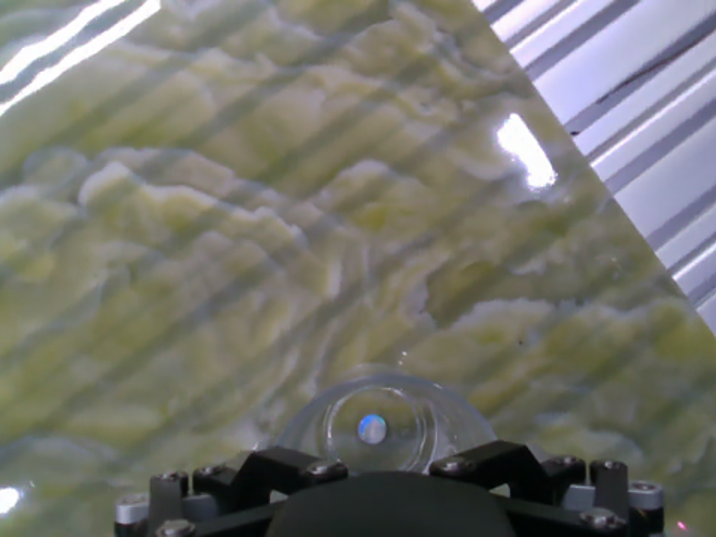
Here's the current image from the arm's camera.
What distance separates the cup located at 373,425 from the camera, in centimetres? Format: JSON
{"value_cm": 37.0}

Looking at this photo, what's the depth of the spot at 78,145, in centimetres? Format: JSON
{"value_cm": 37.7}

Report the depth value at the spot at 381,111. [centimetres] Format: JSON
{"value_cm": 37.9}

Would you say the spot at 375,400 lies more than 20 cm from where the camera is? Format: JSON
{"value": true}

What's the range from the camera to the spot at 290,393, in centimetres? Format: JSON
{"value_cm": 37.2}

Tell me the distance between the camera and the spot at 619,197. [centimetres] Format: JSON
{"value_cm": 37.9}

